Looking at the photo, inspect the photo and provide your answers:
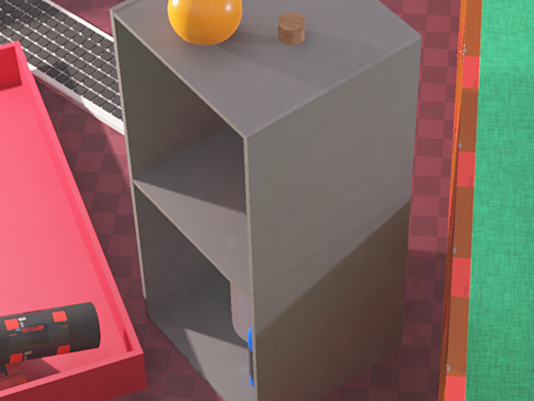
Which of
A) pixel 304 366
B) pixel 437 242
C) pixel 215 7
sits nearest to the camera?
pixel 215 7

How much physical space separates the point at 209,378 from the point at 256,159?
1.668 ft

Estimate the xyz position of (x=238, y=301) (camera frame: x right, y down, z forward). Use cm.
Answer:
(-3.6, 12.7, 216.1)

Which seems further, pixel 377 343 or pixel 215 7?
pixel 377 343

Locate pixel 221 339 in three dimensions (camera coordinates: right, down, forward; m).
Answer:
(-0.059, 0.180, 2.215)

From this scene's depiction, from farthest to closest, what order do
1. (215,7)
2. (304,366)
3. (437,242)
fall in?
(437,242) → (304,366) → (215,7)

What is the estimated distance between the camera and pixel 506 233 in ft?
11.117

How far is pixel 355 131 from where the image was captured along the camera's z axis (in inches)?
72.10

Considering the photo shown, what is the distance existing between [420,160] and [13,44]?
61.2cm

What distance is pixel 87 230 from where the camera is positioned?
7.397ft

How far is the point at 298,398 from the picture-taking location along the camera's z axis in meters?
2.119

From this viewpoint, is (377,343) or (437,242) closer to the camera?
(377,343)

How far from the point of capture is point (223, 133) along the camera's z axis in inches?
82.18

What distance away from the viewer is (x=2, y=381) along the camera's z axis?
2.132 m

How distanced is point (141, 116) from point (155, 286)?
0.310m

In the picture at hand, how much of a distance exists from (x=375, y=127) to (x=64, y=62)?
817 mm

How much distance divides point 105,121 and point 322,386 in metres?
0.569

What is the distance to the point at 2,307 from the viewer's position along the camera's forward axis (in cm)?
226.0

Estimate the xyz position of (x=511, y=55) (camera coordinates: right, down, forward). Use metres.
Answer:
(0.531, -0.314, 3.720)

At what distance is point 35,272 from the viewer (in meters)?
2.298

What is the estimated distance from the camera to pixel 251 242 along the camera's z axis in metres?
1.835

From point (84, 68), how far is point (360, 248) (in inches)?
27.88

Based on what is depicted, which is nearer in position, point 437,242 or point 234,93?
point 234,93
